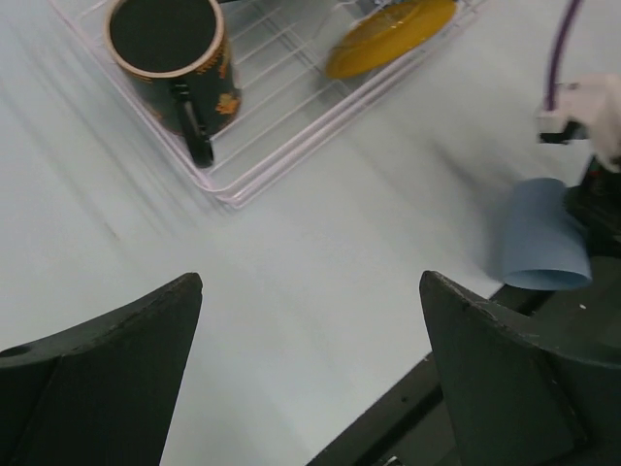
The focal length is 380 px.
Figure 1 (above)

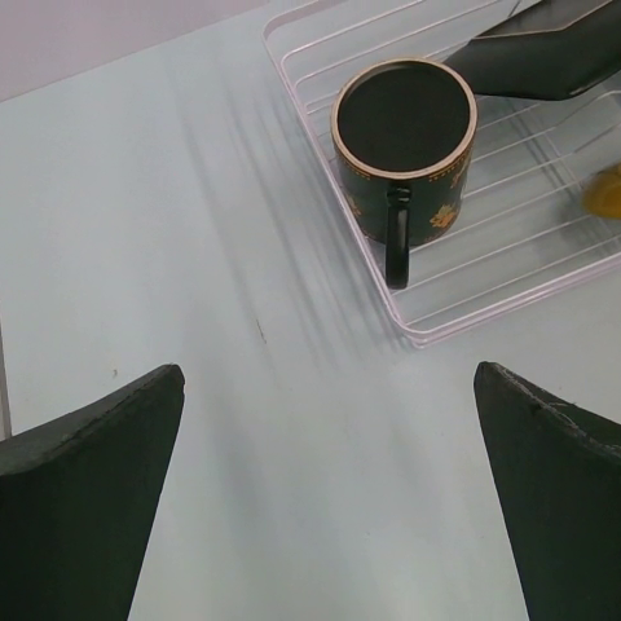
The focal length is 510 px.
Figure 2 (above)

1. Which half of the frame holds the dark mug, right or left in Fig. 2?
Right.
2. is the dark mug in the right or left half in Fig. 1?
Left.
